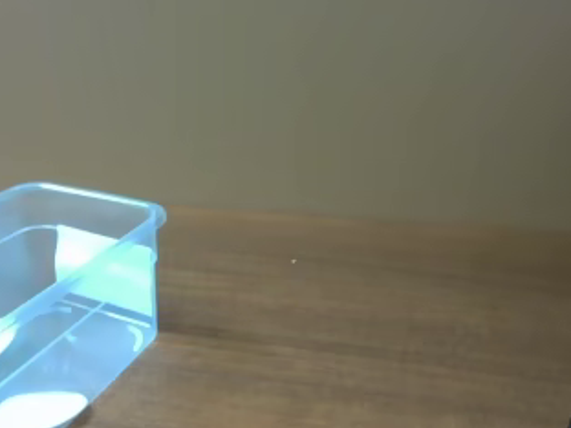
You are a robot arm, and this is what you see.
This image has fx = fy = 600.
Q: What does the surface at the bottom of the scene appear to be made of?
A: Brown wood
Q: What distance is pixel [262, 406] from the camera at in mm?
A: 370 millimetres
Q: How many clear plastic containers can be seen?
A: One
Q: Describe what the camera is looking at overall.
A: A clear plastic container with a bluish tint sits at the left on a brown wood-grain surface, partly cut off by the edge of the photo. Bright patches of light show on it, and a plain greyish-tan wall fills the background. The rest of the surface is nearly bare, apart from a tiny white speck.
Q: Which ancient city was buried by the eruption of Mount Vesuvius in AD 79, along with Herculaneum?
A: Pompeii
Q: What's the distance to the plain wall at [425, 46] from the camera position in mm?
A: 554 millimetres
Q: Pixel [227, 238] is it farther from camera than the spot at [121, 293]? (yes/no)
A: yes
